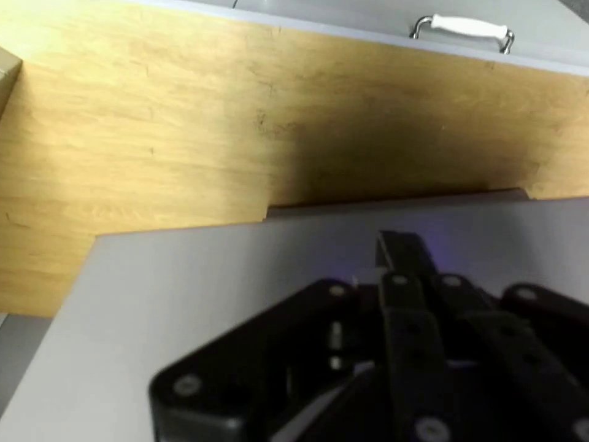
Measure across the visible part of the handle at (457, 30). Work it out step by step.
Actual size ≈ 13.9 cm
Opposite edges: (415, 23), (513, 40)
Apparent size = √((513 − 415)² + (40 − 23)²) = 99 px
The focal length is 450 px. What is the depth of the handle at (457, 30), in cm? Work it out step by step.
Depth = focal length × actual size / apparent size = 450 × 13.9 / 99 = 63.2 cm
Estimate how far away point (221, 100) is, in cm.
55.9
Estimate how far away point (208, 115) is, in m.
0.57
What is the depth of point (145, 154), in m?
0.62
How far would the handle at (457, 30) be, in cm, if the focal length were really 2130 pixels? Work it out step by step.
Depth = focal length × actual size / apparent size = 2130 × 13.9 / 99 = 299.1 cm
